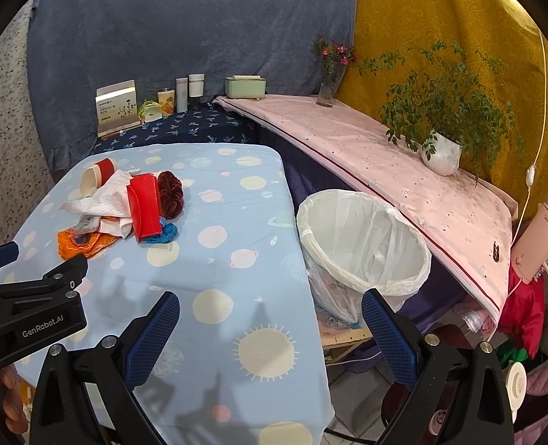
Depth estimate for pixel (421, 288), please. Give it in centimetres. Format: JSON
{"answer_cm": 55.1}
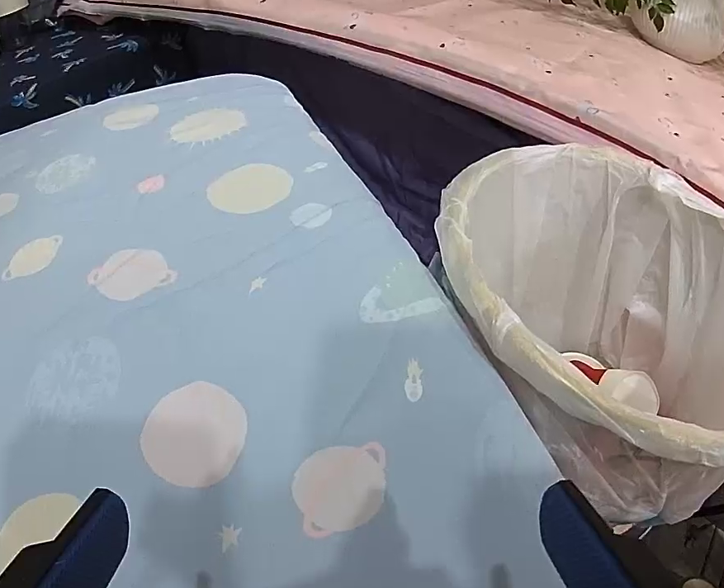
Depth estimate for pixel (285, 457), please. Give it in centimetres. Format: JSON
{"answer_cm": 19.0}
